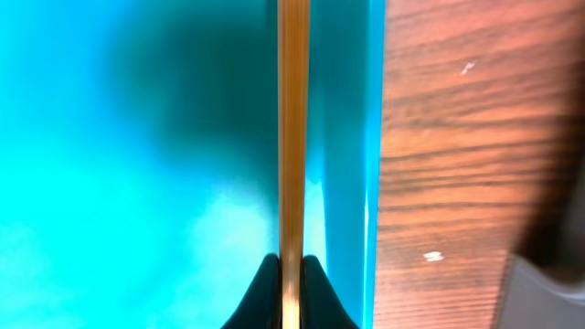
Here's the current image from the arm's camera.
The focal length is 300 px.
the spot at 443,212-the spot at 240,128 closer to camera: The spot at 240,128
distance from camera to the spot at 563,296: 11.2 cm
depth reading for the spot at 562,197: 12.2 cm
the spot at 78,189 depth estimate: 10.4 cm
est. distance the spot at 575,144 to the spot at 78,189: 18.5 cm
the spot at 575,144 z-depth: 11.2 cm
the spot at 562,197 ↔ the spot at 240,128 distance: 13.4 cm
the spot at 563,296 ↔ the spot at 24,308 distance: 22.0 cm
